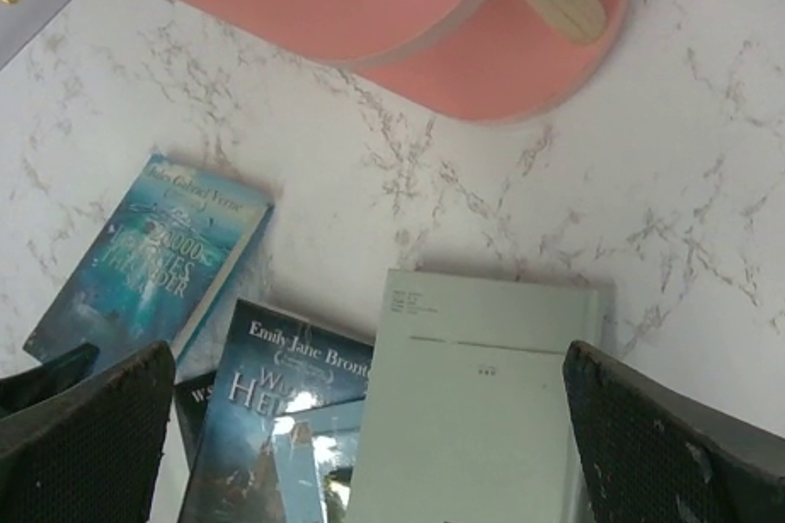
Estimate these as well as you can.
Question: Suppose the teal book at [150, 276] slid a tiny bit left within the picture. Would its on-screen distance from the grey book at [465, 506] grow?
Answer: yes

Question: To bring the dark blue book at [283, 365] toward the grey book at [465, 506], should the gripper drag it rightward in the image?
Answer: yes

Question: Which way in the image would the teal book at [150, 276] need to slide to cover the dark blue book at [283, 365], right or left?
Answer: right

